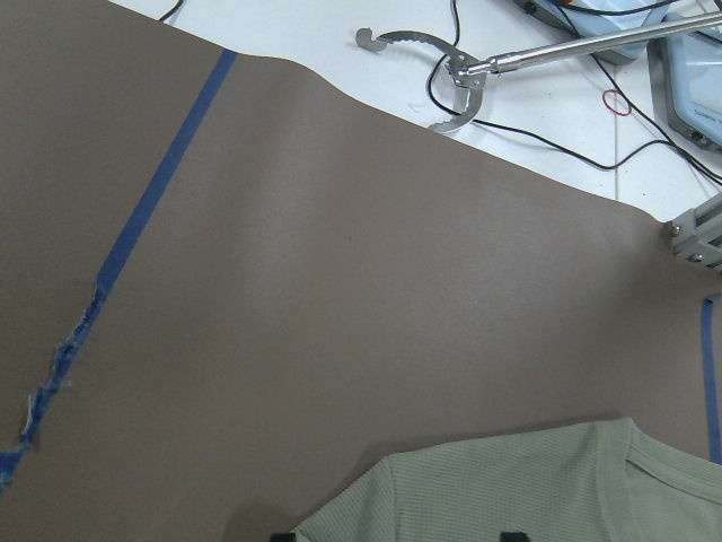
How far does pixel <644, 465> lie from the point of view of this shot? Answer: 32.7 cm
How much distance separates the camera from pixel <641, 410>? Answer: 34.5 cm
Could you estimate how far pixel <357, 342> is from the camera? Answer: 30.8 cm
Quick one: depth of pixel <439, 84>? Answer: 58.4 cm
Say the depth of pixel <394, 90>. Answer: 56.1 cm
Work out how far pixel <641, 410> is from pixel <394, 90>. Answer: 38.8 cm
